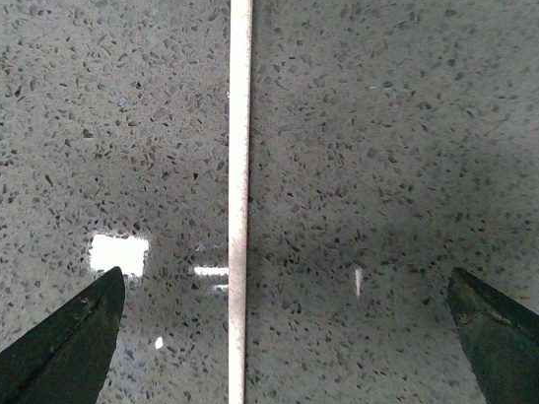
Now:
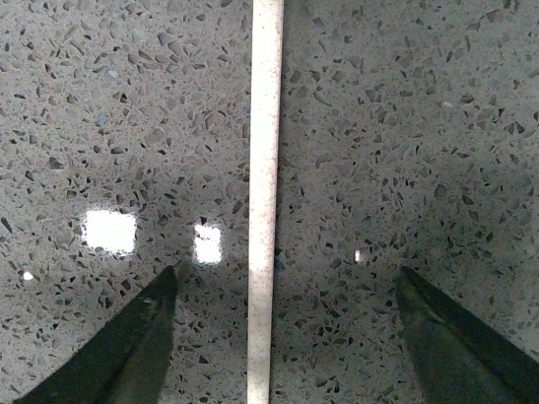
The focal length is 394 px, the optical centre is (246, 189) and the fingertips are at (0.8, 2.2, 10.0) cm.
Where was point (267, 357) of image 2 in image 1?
[243, 285]
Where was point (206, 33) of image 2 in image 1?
[198, 39]
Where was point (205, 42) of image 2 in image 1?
[197, 46]
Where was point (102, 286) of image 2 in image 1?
[119, 227]
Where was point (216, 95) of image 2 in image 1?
[205, 82]
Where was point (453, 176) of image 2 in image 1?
[380, 141]
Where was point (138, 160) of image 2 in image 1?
[148, 130]
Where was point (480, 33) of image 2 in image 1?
[394, 37]
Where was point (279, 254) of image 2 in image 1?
[252, 201]
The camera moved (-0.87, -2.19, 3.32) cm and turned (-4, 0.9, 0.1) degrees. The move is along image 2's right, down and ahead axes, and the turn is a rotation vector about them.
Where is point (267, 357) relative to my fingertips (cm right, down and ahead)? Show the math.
Same point in image 1: (243, 285)
Lens distortion: small
With the camera's turn undone = (243, 285) rotated by (4, -0.9, -0.1) degrees = (237, 256)
Parallax in y = 256 − 357 = -101 px
Pixels from centre = 256 − 189 = 67 px
Depth = (focal length × move down − pixels from centre × move ahead) / parallax = (394 × (-2.19) − 67 × 3.32) / (-101) = (-862.86 − 222.44) / (-101) = -1085.3 / (-101) = 10.7 cm
Right of the camera = (x − centre x) × depth / focal length = (267 − 246) × 10.7 / 394 = 0.6 cm
Down from the camera = (y − centre y) × depth / focal length = (357 − 189) × 10.7 / 394 = 4.6 cm
Offset = (right, down, depth) − fingertips = (0.6, 4.6, 10.7) − (0.8, 2.2, 10.0) = (-0.2, 2.4, 0.7) cm
Would the fingertips close on that exact spot? no
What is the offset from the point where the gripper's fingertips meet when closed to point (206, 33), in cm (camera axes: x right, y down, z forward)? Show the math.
Same point in image 1: (198, 39)
Lens distortion: small
With the camera's turn undone = (198, 39) rotated by (4, -0.9, -0.1) degrees = (190, 6)
Parallax in y = 6 − 33 = -27 px
Pixels from centre = 6 − 189 = -183 px
Depth = (focal length × move down − pixels from centre × move ahead) / parallax = (394 × (-2.19) − (-183) × 3.32) / (-27) = (-862.86 − (-607.56)) / (-27) = -255.3 / (-27) = 9.5 cm
Right of the camera = (x − centre x) × depth / focal length = (206 − 246) × 9.5 / 394 = -1.0 cm
Down from the camera = (y − centre y) × depth / focal length = (33 − 189) × 9.5 / 394 = -3.8 cm
Offset = (right, down, depth) − fingertips = (-1.0, -3.8, 9.5) − (0.8, 2.2, 10.0) = (-1.8, -6.0, -0.5) cm
Would the fingertips close on that exact spot? no
